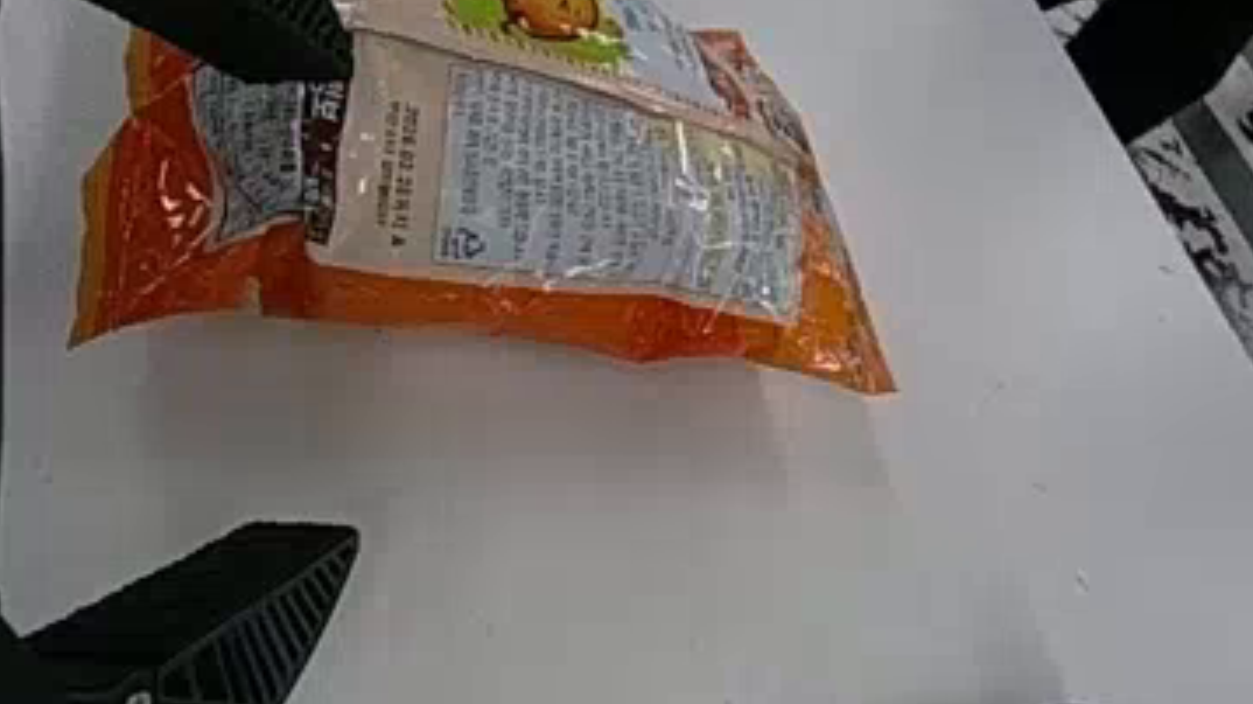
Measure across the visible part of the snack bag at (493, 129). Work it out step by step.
Real size ≈ 20.3 cm
Edge pixels: (134, 107), (808, 149)
Size in the image = √((808 - 134)² + (149 - 107)²) = 675 px
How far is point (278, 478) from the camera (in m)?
0.19
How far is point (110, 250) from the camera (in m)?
0.17
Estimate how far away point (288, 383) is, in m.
0.21
